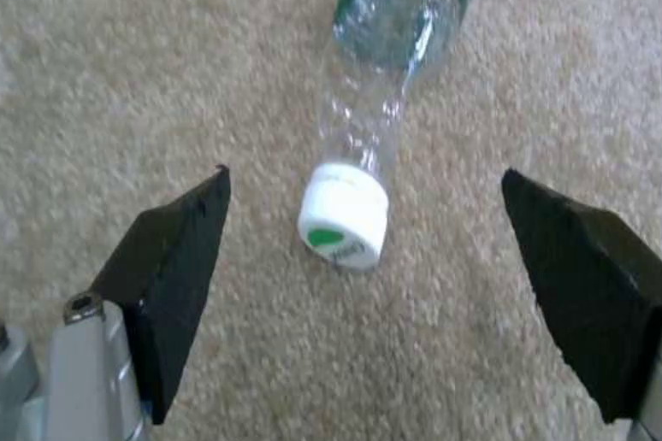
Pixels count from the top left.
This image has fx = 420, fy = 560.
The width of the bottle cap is 3.0 centimetres.
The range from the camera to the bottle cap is 14.1 centimetres.
